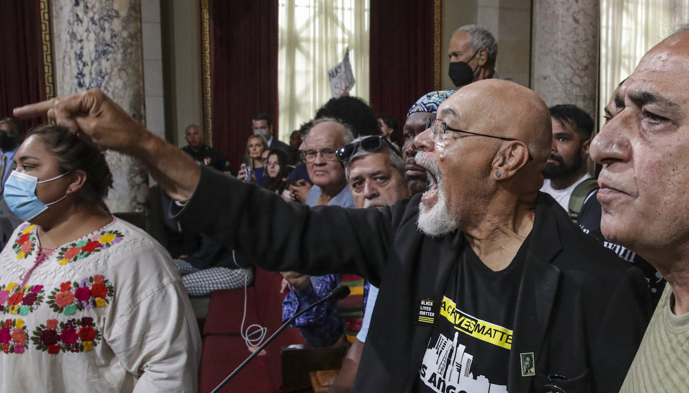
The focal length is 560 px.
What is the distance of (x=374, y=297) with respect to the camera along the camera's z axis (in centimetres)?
180

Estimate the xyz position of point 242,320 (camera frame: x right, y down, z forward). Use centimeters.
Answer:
(-72, 88, 397)

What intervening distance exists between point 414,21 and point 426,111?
8.86 meters

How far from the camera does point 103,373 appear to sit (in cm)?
192

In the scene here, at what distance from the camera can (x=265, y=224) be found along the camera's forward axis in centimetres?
133

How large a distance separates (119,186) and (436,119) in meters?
4.09

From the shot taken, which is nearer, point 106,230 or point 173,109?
point 106,230

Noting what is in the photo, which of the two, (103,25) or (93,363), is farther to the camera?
(103,25)

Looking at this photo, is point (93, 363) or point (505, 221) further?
point (93, 363)

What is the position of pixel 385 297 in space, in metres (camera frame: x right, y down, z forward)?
(0.10, 0.24, 1.34)

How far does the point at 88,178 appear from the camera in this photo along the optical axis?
220cm

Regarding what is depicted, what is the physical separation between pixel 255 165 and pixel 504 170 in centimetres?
587

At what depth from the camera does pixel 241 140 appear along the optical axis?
998 cm

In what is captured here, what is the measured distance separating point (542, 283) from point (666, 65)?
0.58 m

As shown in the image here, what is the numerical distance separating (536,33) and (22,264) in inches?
225

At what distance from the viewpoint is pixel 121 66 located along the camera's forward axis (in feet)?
15.4

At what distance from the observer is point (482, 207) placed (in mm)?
1349

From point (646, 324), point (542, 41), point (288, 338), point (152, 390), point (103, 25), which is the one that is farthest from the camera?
point (542, 41)

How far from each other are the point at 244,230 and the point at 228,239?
41 mm

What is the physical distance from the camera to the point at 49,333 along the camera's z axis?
74.0 inches

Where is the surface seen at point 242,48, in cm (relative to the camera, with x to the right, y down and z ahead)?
(-180, -262, 991)

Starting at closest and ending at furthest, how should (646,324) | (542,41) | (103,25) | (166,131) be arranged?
(646,324)
(103,25)
(542,41)
(166,131)

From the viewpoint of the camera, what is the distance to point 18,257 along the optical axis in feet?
6.87
